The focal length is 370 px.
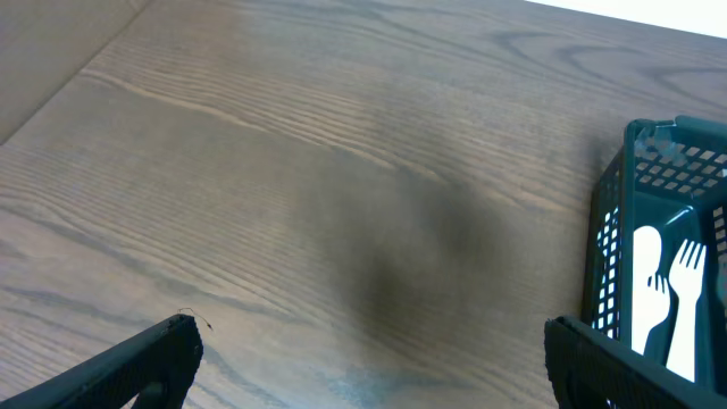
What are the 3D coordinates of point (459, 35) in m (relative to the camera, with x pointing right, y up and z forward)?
(0.128, 0.234, 0.507)

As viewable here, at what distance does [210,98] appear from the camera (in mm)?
464

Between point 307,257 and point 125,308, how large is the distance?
0.174 m

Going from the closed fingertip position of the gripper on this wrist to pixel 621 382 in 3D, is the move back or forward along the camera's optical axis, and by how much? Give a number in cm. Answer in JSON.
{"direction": "back", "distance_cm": 2.7}

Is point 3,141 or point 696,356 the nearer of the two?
point 696,356

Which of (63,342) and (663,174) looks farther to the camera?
(663,174)

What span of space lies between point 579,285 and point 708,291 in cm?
11.0

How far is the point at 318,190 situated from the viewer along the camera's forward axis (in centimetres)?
39.6

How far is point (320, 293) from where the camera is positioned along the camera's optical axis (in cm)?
34.3

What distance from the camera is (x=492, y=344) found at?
319 mm

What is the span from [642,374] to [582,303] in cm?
31.3

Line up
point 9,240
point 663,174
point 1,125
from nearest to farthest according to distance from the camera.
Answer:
1. point 663,174
2. point 9,240
3. point 1,125

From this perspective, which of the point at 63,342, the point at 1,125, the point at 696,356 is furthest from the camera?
the point at 1,125

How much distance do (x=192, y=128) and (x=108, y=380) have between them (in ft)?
1.410

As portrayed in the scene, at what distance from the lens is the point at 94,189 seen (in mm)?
405

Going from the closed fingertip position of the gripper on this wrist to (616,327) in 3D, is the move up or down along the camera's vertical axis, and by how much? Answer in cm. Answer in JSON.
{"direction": "down", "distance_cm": 5.2}

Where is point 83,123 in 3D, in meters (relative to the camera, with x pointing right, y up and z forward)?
(-0.349, 0.101, 0.450)

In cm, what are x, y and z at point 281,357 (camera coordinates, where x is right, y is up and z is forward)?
(-7.4, -13.2, 31.9)

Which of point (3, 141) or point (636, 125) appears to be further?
point (3, 141)

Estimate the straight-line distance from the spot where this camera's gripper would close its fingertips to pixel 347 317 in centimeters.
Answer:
24.7

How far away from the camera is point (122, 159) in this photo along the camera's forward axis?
16.61 inches

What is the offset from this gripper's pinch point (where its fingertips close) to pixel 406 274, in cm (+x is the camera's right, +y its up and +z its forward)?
(3.8, -3.2, 25.5)

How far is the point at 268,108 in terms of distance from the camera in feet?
1.485

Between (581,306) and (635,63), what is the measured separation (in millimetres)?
347

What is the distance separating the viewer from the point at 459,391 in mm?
303

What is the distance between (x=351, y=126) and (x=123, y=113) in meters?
0.287

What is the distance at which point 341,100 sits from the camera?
1.496 ft
